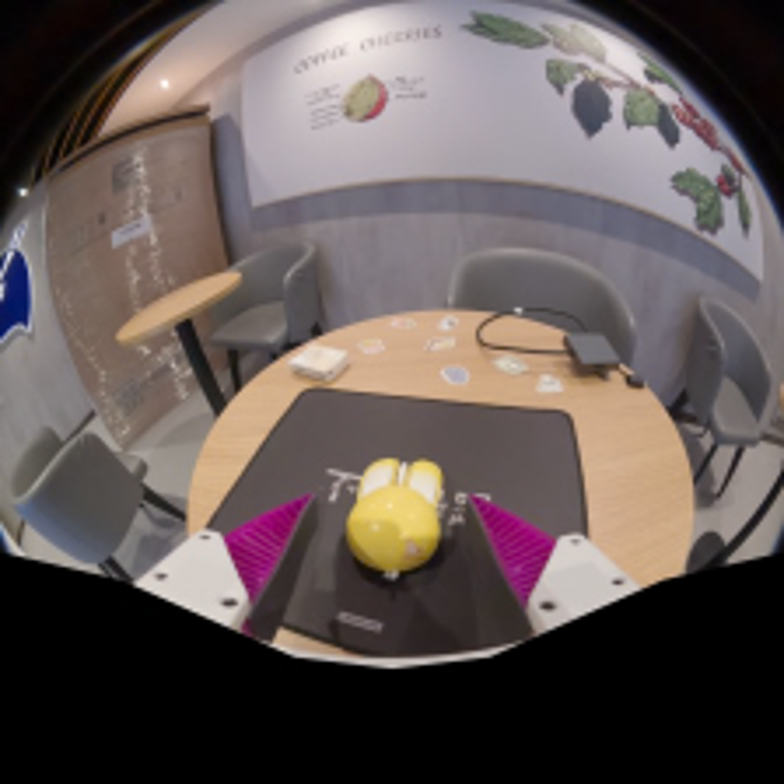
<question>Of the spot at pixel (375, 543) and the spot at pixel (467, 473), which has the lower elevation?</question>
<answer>The spot at pixel (467, 473)</answer>
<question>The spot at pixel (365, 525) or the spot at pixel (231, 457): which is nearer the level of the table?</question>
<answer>The spot at pixel (231, 457)</answer>
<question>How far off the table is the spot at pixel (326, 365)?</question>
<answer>0.7 in</answer>
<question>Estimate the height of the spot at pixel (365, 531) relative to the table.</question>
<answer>2.0 in</answer>
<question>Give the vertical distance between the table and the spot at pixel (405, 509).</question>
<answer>2.2 in</answer>
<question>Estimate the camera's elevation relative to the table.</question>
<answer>8.3 in</answer>
